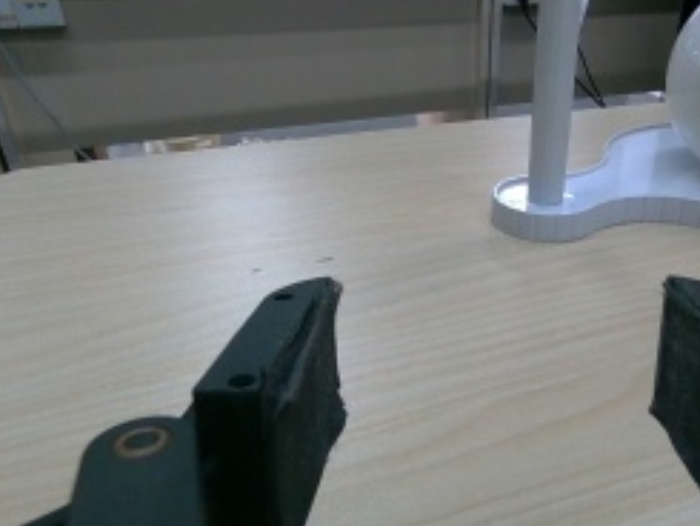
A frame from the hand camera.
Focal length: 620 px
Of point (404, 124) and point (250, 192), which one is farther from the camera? point (404, 124)
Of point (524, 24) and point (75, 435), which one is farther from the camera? point (524, 24)
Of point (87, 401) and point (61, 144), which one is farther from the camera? point (61, 144)
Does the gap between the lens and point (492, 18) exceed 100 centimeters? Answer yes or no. yes
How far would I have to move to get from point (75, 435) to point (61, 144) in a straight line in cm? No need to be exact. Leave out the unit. 152
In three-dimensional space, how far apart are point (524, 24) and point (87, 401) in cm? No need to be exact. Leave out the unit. 169
